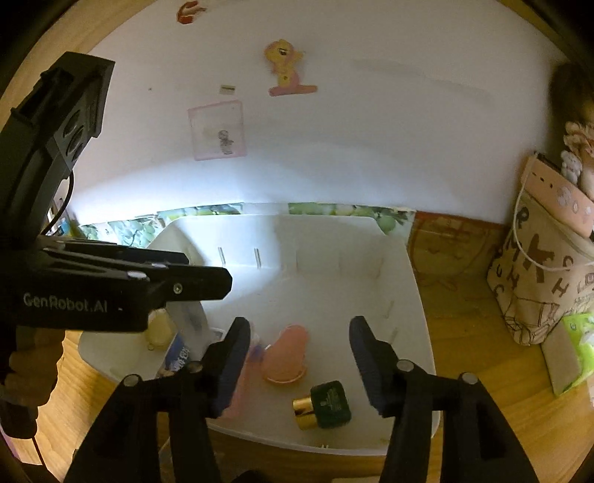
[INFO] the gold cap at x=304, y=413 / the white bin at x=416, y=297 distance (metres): 0.13
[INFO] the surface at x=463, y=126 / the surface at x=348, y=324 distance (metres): 0.27
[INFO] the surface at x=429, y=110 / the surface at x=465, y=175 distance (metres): 0.09
